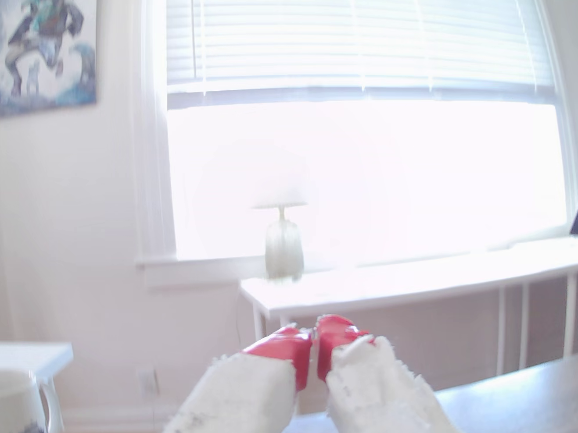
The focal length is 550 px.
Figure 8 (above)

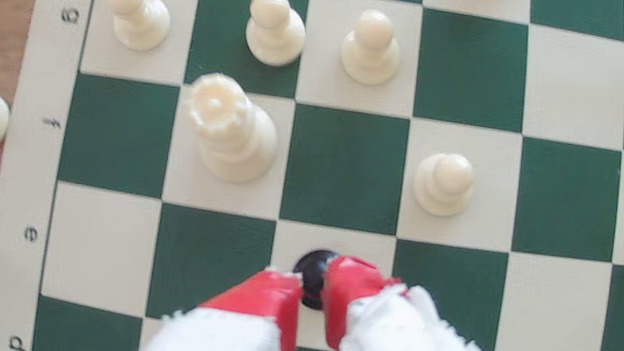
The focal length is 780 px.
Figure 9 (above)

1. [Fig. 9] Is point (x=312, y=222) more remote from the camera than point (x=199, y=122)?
Yep
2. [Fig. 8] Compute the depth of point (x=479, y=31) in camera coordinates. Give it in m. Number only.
2.08
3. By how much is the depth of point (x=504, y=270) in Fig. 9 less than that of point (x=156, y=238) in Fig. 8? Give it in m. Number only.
1.63
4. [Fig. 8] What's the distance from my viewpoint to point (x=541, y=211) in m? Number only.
2.14
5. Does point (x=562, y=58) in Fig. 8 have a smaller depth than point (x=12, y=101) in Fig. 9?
Nope
